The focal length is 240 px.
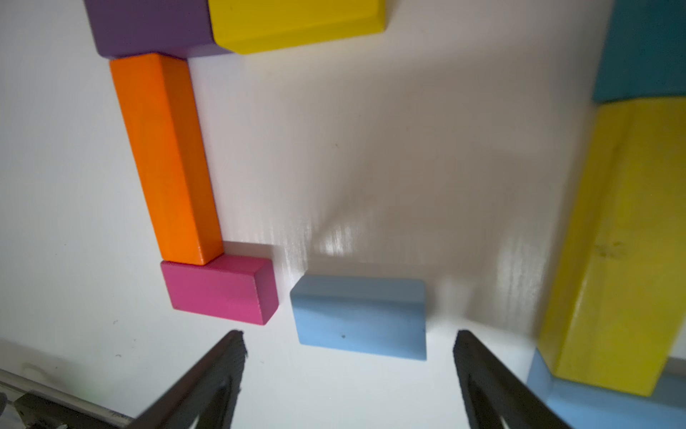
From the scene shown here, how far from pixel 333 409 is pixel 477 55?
17.9cm

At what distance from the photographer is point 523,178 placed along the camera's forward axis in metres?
0.088

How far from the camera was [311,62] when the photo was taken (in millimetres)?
95

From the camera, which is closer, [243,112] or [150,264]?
[243,112]

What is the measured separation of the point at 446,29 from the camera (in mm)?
82

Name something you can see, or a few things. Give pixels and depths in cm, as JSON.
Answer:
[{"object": "yellow block", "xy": [296, 22], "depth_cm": 8.1}, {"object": "orange bar", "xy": [167, 156], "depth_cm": 10.9}, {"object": "light blue block", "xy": [359, 320], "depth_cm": 10.4}, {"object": "purple block", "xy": [149, 26], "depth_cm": 9.6}, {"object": "magenta block", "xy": [219, 289], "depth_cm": 12.5}]

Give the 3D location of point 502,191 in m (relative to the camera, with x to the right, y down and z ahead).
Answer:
(0.059, -0.007, 0.091)

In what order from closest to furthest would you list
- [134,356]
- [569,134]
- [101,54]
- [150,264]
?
[569,134] < [101,54] < [150,264] < [134,356]

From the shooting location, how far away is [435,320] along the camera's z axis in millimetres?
112

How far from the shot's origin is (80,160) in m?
0.141

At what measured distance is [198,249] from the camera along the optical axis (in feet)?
0.397

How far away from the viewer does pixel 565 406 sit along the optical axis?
0.092m

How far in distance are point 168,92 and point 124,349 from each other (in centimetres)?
18.9

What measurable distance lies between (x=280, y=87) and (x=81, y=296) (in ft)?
0.699

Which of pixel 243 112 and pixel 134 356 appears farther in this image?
pixel 134 356

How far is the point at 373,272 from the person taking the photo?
0.114 metres

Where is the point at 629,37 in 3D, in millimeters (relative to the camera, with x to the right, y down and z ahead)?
(77, -44, 65)

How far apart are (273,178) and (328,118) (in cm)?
3.7
